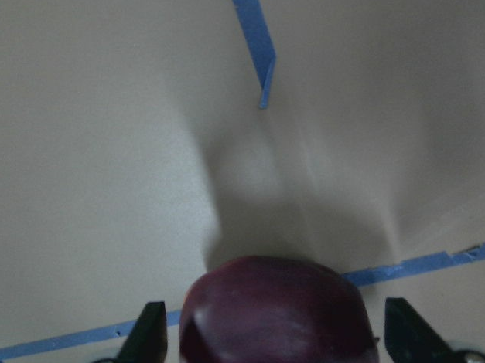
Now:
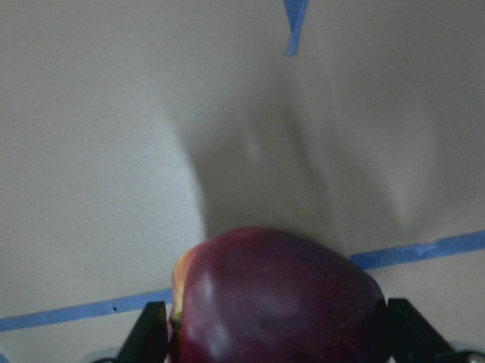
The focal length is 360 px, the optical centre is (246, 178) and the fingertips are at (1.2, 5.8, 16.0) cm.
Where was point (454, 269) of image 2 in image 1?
[421, 287]
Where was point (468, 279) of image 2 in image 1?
[434, 295]
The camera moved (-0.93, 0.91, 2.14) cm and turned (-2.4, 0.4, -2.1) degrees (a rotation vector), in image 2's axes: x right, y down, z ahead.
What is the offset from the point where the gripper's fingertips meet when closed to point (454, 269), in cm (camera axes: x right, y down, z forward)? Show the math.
In image 1: (421, 287)
Lens distortion: small
Without the rotation = (421, 287) rotated by (2.4, -0.4, 2.1) degrees = (412, 277)
Disparity in x = 412 - 454 = -42 px
Pixels from centre = 412 - 246 = 166 px
Depth = (focal length * move right - pixels from centre * move ahead) / disparity = (360 * (-0.93) - 166 * 2.14) / (-42) = (-334.8 - 355.24) / (-42) = -690.04 / (-42) = 16.4 cm
Right of the camera = (x - centre x) * depth / focal length = (454 - 246) * 16.4 / 360 = 9.5 cm
Down from the camera = (y - centre y) * depth / focal length = (269 - 178) * 16.4 / 360 = 4.1 cm
Offset = (right, down, depth) - fingertips = (9.5, 4.1, 16.4) - (1.2, 5.8, 16.0) = (8.3, -1.7, 0.4) cm
If I closed now, would that point be between the fingertips? no
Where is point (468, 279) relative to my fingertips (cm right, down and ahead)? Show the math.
In image 1: (434, 295)
Lens distortion: small
Without the rotation = (434, 295) rotated by (2.4, -0.4, 2.1) degrees = (424, 285)
Disparity in x = 424 - 468 = -44 px
Pixels from centre = 424 - 246 = 178 px
Depth = (focal length * move right - pixels from centre * move ahead) / disparity = (360 * (-0.93) - 178 * 2.14) / (-44) = (-334.8 - 380.92) / (-44) = -715.72 / (-44) = 16.3 cm
Right of the camera = (x - centre x) * depth / focal length = (468 - 246) * 16.3 / 360 = 10.1 cm
Down from the camera = (y - centre y) * depth / focal length = (279 - 178) * 16.3 / 360 = 4.6 cm
Offset = (right, down, depth) - fingertips = (10.1, 4.6, 16.3) - (1.2, 5.8, 16.0) = (8.9, -1.2, 0.3) cm
If I closed now, would that point be between the fingertips? no
